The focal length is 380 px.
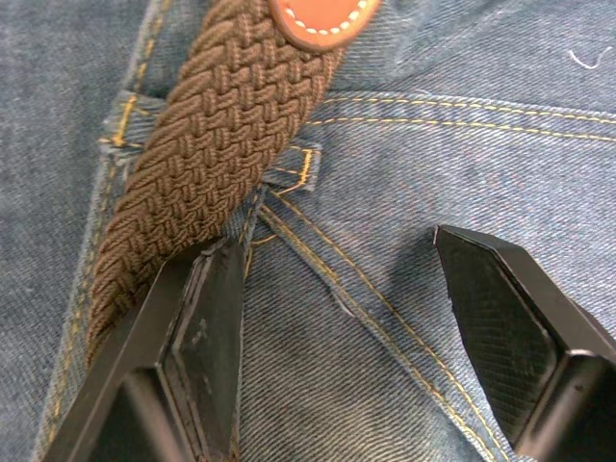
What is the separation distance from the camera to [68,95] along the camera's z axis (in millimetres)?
90

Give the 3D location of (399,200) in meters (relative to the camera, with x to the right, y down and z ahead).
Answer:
(0.025, -0.007, 0.102)

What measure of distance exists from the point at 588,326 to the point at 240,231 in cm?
7.2

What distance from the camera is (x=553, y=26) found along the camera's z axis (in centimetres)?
11.3

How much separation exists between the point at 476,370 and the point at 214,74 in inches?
3.33

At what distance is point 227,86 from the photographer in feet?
0.24

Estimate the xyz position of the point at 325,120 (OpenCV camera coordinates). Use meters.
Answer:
(0.005, -0.028, 0.101)

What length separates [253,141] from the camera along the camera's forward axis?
8.3cm

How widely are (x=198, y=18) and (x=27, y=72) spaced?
0.138 feet

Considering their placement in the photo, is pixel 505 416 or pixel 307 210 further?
pixel 307 210

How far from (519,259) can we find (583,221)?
0.05 meters

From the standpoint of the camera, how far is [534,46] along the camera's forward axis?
0.364 ft

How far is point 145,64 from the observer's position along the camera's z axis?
92 mm

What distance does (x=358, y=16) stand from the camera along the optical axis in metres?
0.08

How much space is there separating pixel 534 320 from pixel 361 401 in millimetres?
51

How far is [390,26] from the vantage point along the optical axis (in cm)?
9.6

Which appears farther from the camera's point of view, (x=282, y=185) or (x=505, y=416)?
(x=282, y=185)

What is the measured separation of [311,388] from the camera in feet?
0.31

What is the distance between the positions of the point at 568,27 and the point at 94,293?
0.490 feet

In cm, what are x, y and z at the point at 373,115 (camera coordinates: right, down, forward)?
(1.8, -3.0, 10.3)
